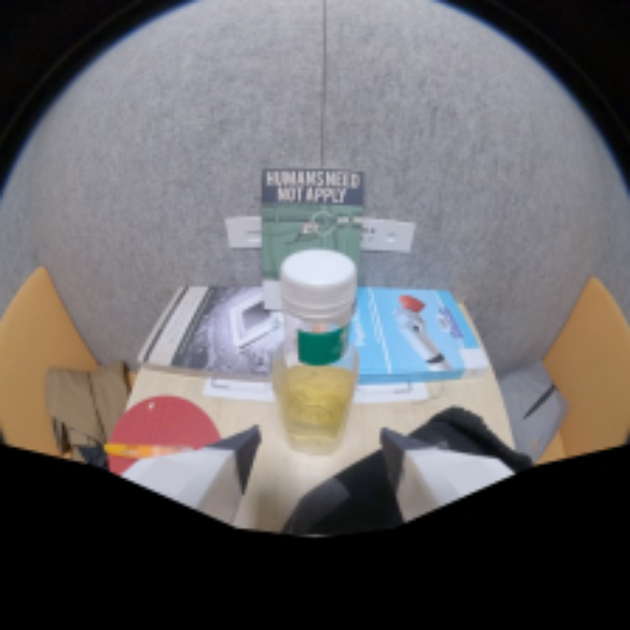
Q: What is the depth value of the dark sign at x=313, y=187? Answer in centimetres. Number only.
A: 29.4
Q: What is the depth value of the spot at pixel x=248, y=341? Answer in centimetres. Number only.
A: 32.4
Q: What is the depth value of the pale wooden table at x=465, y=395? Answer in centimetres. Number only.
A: 27.9
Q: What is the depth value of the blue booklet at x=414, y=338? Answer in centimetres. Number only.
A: 32.8
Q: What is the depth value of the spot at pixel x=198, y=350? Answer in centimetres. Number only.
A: 31.1
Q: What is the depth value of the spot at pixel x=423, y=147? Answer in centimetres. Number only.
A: 26.0
